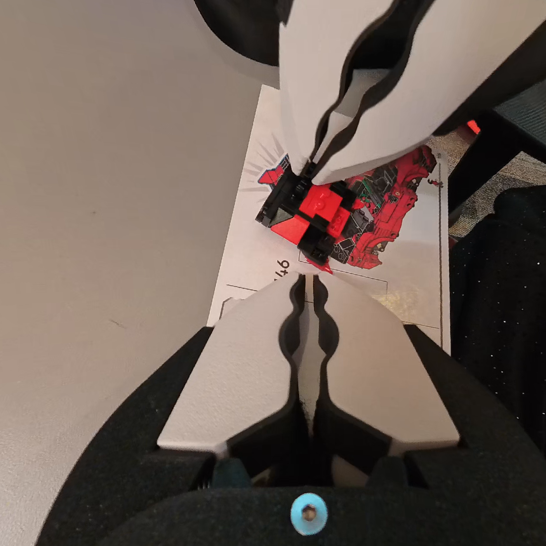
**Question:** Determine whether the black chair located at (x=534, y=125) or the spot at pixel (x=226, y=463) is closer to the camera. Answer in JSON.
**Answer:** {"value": "spot at pixel (x=226, y=463)"}

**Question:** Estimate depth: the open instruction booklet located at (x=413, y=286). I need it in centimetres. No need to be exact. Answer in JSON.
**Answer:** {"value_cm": 16}

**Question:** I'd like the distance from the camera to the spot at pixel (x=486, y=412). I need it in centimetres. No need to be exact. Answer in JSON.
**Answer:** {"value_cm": 6}

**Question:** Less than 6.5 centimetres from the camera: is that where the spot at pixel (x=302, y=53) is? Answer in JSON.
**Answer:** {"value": false}

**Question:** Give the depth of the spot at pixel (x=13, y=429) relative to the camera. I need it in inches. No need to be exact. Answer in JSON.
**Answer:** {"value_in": 5}

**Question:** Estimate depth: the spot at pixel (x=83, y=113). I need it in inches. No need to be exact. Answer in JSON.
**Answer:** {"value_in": 6}

